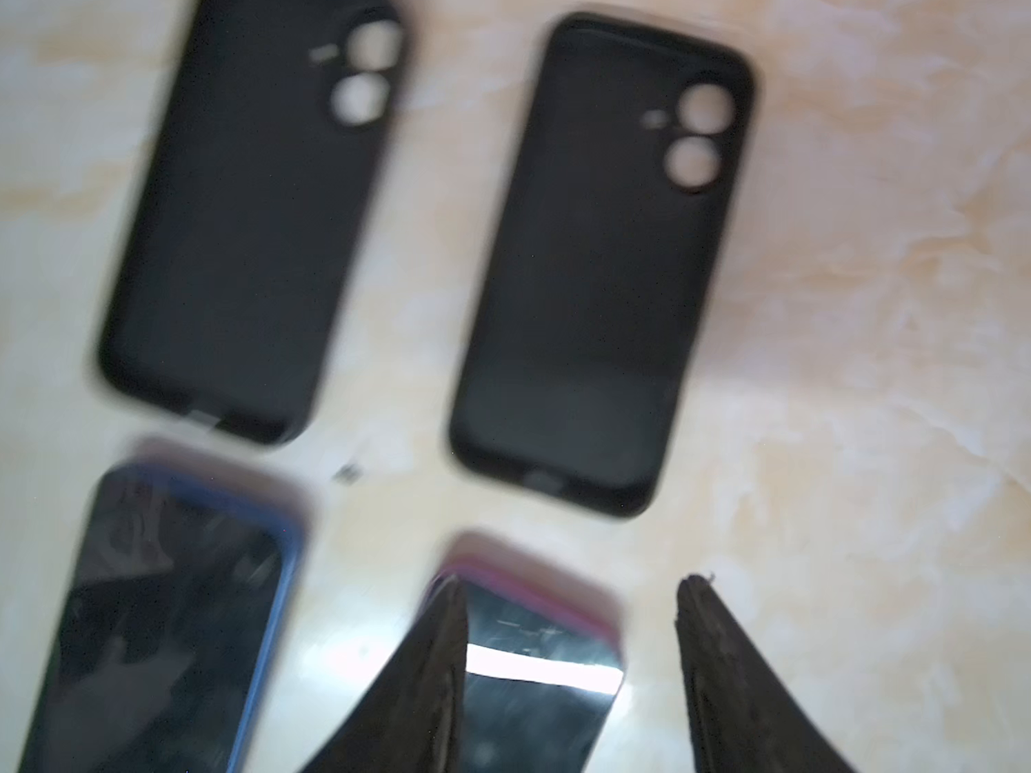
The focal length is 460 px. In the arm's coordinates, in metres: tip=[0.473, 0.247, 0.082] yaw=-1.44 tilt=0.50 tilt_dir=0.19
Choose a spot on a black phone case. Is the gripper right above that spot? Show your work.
Black phone case: at (605, 243)
Where the gripper would land: (572, 502)
Offset right in the picture ≈ 0.012 m
Offset up in the picture ≈ 0.082 m
Picture right, in the arm's axes = (cos(yaw), sin(yaw)) = (cos(-1.44), sin(-1.44)) = (0.130, -0.991)
Picture up, in the arm's axes = (-sin(yaw), cos(yaw)) = (0.991, 0.130)
Move = offset right * picture right + offset up * picture up = 0.012 * (0.130, -0.991) + 0.082 * (0.991, 0.130) = (0.083, -0.001) m
New position = tip + move = (0.473, 0.247) + (0.083, -0.001) = (0.556, 0.246) m
Length of the move = sqrt(0.083^2 + (-0.001)^2) = 0.083 m
Lined up (within 0.02 m)? 0.083 >= 0.02, so no
